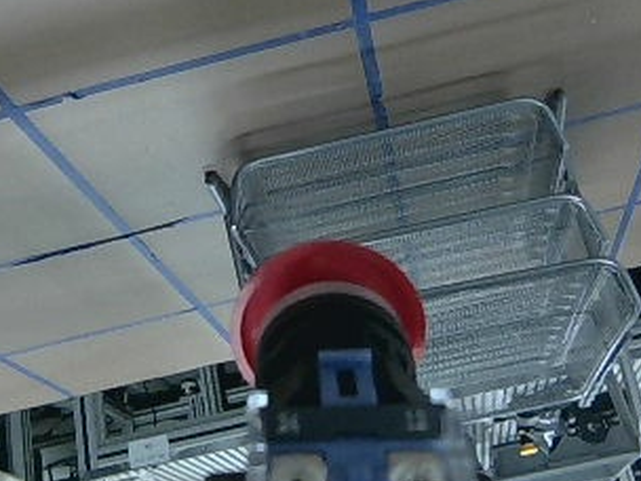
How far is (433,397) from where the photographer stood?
5.87 inches

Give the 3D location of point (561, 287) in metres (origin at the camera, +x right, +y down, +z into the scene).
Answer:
(0.177, 0.034, 0.730)

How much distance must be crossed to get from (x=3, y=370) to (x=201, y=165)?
0.533 meters

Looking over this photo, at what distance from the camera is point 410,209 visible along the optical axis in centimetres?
87.9

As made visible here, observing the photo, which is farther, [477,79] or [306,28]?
[477,79]

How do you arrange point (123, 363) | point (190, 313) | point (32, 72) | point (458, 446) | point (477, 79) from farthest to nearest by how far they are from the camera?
point (123, 363)
point (190, 313)
point (477, 79)
point (32, 72)
point (458, 446)

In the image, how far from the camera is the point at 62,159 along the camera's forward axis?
722mm

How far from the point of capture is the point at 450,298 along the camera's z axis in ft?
2.432

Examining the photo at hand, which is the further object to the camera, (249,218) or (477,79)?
(249,218)

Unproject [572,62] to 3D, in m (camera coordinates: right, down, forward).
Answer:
(0.189, -0.134, 0.736)

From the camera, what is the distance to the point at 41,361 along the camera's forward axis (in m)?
1.161

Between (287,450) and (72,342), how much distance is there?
1.034m

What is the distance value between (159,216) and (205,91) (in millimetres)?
203

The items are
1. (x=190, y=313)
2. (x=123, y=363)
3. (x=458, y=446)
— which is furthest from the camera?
(x=123, y=363)

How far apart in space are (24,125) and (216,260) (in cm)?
33.5

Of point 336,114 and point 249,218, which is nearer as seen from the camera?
point 336,114

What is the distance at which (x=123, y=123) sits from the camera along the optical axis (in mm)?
689

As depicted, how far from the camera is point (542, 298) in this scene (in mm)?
757

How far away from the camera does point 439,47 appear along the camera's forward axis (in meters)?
0.679

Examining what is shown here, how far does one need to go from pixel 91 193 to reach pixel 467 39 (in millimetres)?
321

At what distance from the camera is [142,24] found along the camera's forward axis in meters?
0.586

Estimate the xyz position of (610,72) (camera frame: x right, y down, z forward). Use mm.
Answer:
(225, -131, 762)

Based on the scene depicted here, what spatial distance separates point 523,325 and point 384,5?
1.035ft
